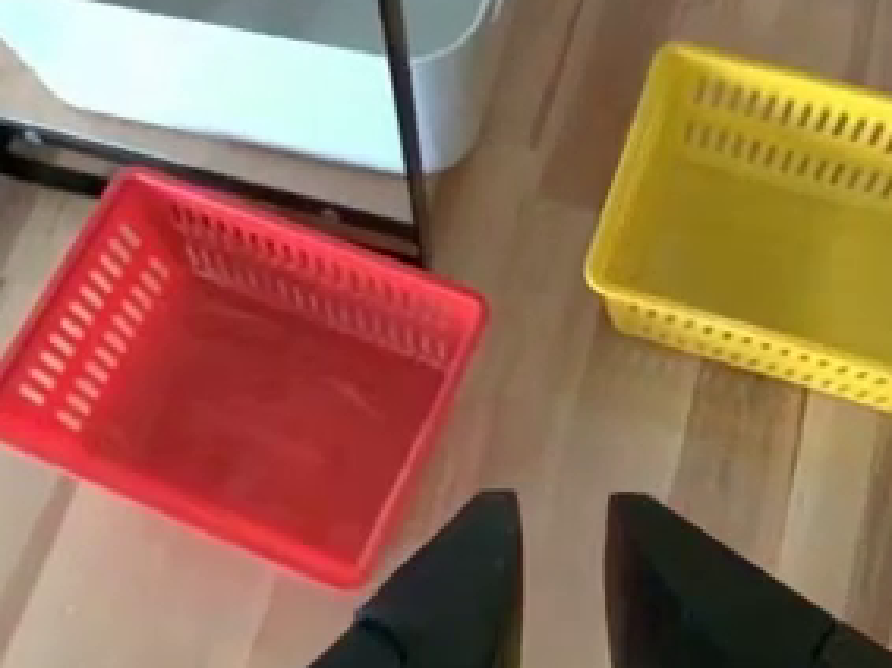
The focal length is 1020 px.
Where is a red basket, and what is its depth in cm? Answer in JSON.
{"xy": [231, 373], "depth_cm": 41.2}
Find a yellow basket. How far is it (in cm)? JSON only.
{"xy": [817, 247], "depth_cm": 42.4}
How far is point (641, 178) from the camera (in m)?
0.40
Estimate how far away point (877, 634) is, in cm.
36.9
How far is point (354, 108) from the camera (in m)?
0.35
